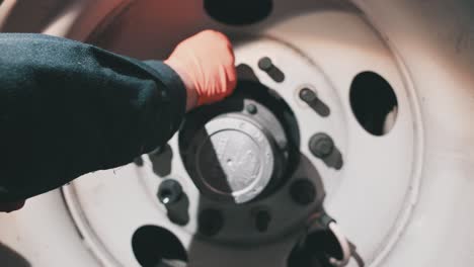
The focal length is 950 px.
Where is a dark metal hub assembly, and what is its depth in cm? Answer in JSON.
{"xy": [235, 150], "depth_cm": 141.6}
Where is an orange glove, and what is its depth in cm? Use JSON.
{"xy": [205, 67], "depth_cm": 147.2}
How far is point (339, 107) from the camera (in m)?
1.45
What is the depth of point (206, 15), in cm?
152.2
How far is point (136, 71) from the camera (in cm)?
123.9
